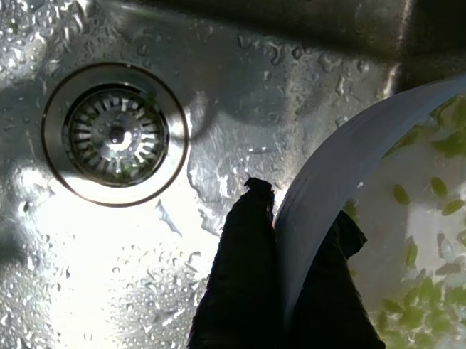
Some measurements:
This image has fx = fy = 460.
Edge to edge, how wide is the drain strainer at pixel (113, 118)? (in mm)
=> 115
